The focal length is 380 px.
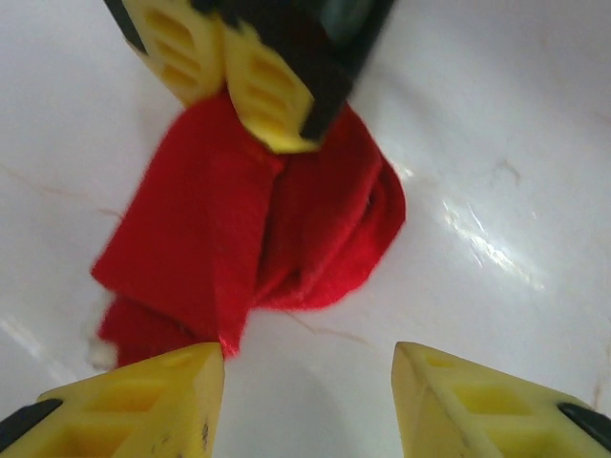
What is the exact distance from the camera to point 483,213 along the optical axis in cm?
13.5

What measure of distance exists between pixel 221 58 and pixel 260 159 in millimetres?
33

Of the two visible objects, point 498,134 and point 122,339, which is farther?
point 498,134

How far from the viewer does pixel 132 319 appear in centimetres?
9.6

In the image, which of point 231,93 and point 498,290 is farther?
point 498,290

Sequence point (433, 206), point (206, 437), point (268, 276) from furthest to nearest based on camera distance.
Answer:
1. point (433, 206)
2. point (268, 276)
3. point (206, 437)

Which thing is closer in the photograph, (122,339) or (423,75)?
(122,339)

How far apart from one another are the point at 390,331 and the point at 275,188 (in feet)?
0.193

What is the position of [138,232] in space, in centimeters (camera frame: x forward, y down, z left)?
(9.7, 0.1, 4.3)

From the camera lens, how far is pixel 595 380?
0.400 feet

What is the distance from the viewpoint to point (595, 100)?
153mm

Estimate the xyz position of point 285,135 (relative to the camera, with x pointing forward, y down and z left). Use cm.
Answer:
(9.8, -2.4, 0.5)

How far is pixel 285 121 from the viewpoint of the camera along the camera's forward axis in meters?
0.089

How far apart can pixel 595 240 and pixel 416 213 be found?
0.068 m

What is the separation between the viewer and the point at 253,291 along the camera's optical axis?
105 millimetres

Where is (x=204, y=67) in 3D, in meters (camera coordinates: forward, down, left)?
(0.083, -0.036, 0.022)

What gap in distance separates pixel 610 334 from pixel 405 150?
0.309 ft

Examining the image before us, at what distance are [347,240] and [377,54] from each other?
83mm

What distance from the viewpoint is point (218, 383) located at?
0.087m

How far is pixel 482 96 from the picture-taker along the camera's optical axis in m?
0.148

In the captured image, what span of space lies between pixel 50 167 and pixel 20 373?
65 millimetres

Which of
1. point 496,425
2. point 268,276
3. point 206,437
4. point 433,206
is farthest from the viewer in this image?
point 433,206

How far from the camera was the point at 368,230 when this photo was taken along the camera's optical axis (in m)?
0.117
